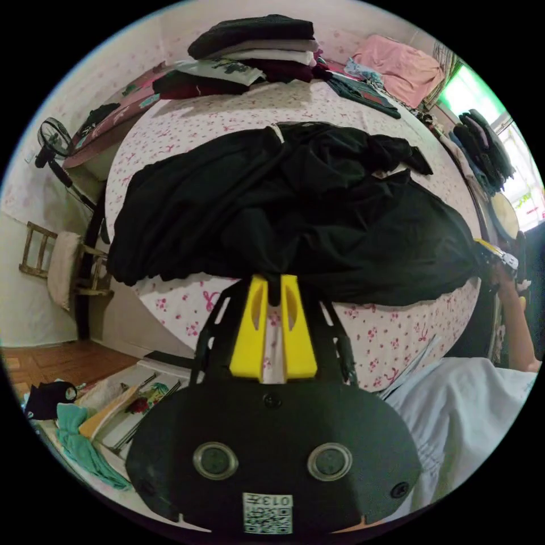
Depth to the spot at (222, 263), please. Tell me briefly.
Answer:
194 mm from the camera.
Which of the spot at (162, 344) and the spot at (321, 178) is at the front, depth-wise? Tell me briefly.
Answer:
Looks like the spot at (321, 178).
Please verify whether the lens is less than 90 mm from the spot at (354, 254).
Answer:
no
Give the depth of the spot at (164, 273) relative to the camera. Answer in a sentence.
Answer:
That's 183 mm.
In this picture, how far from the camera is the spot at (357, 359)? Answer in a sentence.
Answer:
The camera is 203 mm from the spot at (357, 359).
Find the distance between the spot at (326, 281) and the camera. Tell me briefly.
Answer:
199 mm, roughly.
